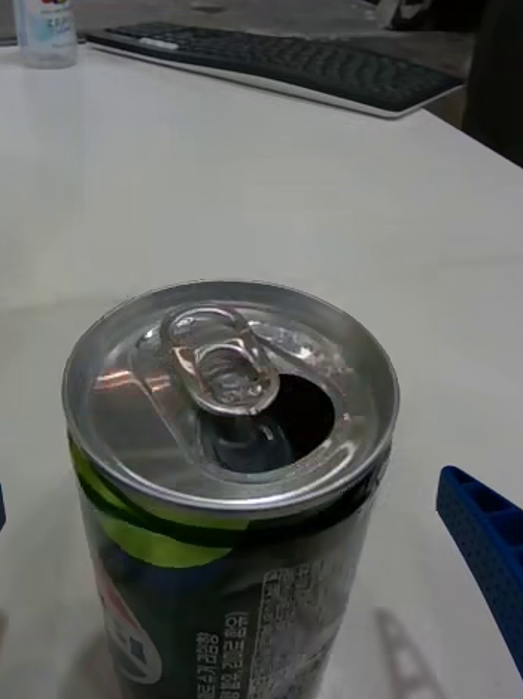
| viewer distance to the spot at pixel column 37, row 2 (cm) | 56.2 |
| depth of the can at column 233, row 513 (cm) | 7.7 |
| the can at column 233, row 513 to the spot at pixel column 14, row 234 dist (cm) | 29.7 |
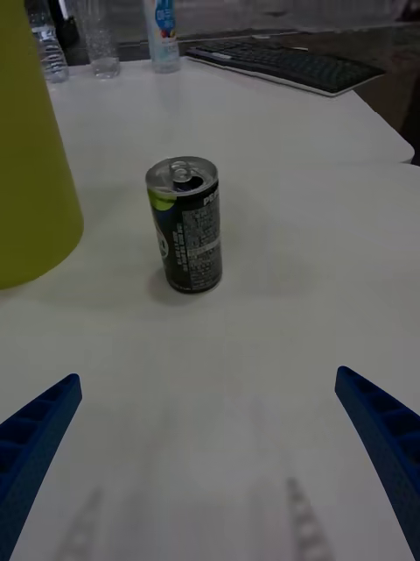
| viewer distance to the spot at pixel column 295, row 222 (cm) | 36.2 |
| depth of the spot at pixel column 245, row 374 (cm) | 24.5 |
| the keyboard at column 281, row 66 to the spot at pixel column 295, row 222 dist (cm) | 48.6 |
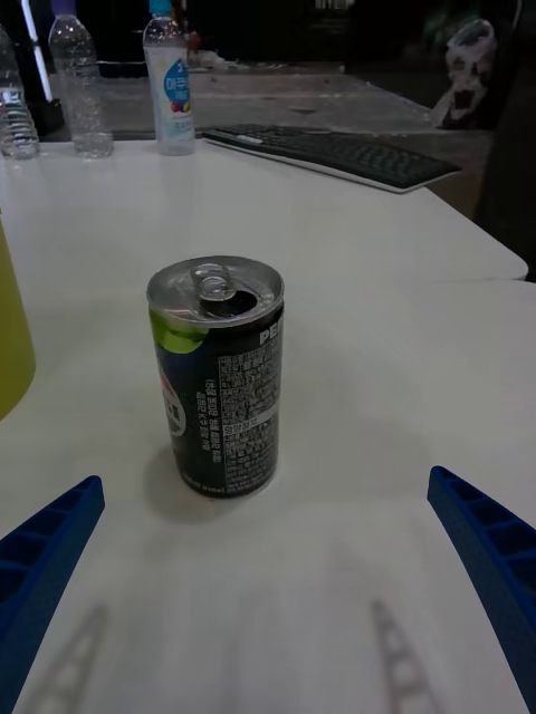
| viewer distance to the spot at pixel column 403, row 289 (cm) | 37.4 |
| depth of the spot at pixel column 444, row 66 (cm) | 453.7 |
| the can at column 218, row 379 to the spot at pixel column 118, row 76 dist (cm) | 551.8 |
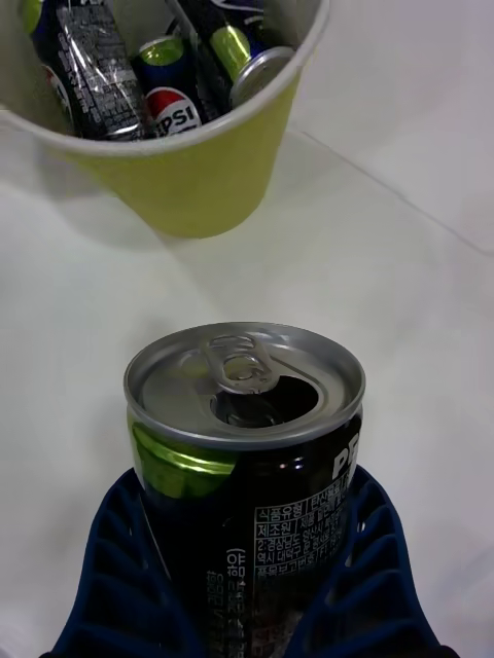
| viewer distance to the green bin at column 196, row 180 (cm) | 24.1 |
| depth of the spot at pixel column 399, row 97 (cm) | 41.6 |
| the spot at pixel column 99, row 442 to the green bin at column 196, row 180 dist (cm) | 27.6 |
